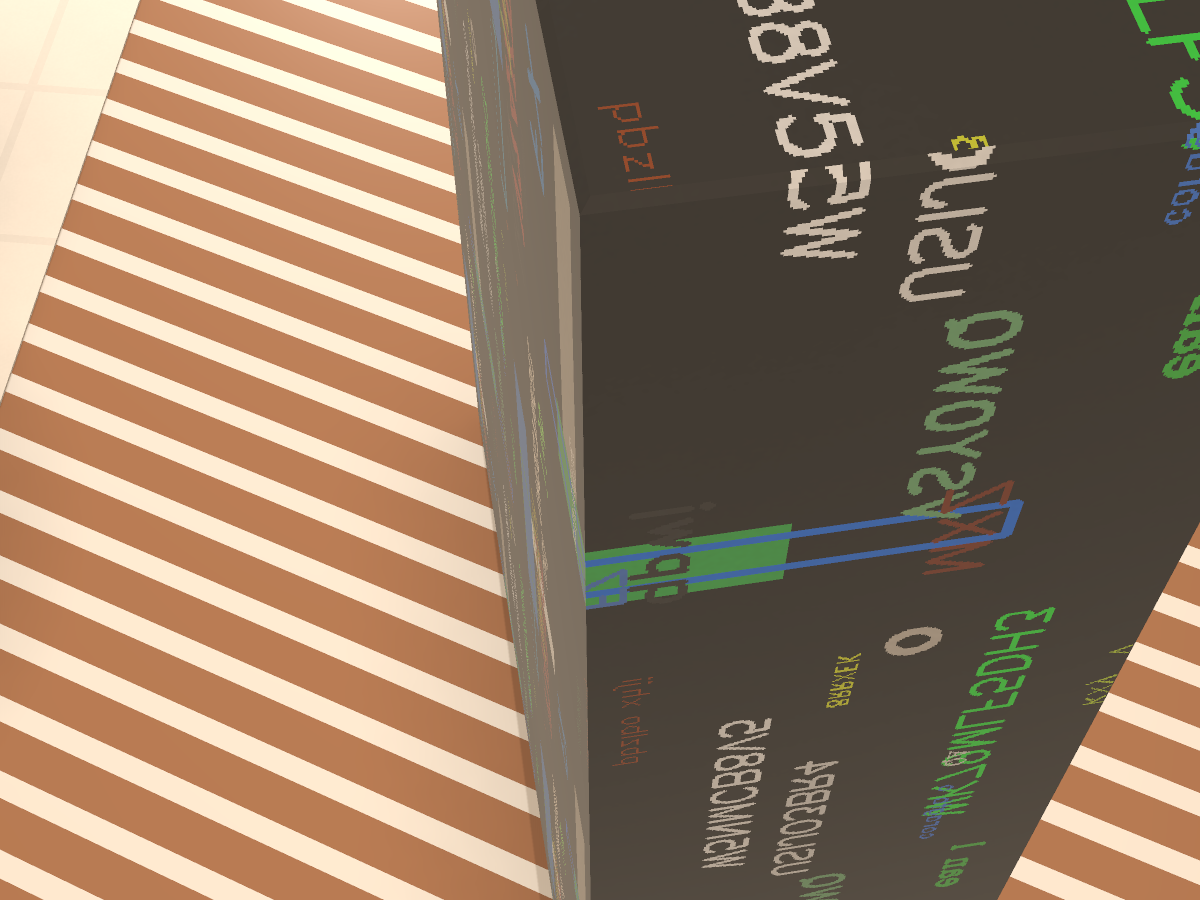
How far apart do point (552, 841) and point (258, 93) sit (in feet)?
0.86

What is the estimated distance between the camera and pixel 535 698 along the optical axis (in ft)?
1.03

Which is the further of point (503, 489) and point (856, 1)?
point (503, 489)

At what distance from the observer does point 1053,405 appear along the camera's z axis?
14.0cm

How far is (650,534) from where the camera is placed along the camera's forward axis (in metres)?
0.15

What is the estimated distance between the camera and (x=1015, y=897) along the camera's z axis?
1.241 feet

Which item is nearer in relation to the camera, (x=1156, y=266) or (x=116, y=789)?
(x=1156, y=266)

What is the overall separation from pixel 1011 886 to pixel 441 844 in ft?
0.40

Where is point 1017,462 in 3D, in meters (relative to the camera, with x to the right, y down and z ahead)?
(0.034, 0.001, 0.147)

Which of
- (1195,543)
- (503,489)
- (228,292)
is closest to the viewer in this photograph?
(503,489)

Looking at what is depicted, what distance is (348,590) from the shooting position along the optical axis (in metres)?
0.42

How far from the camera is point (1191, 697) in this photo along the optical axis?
40.4 cm

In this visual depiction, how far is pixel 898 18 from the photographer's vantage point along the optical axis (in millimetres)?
121

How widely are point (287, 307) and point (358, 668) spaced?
0.11 metres

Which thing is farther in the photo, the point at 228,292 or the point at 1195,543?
the point at 228,292

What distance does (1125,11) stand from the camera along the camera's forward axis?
12.1cm

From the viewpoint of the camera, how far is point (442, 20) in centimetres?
31.5

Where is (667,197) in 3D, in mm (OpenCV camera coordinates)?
(4, -16, 113)

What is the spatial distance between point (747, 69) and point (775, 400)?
0.086 ft

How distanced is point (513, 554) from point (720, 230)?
0.21 m

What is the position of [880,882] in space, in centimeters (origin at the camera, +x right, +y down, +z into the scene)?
(3.6, 5.5, 22.9)

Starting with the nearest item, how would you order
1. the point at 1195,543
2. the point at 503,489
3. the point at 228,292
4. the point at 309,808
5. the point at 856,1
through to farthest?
the point at 856,1 → the point at 503,489 → the point at 309,808 → the point at 1195,543 → the point at 228,292
